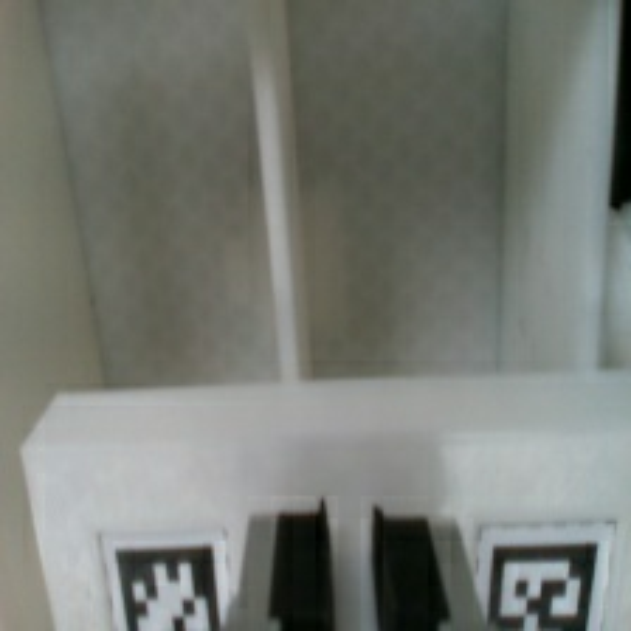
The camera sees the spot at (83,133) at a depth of 4.9in.
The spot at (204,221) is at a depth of 5.1in.
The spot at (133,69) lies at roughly 4.8in from the camera.
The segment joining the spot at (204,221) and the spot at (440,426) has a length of 2.9in.
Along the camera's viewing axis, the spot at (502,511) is 4.1in out.
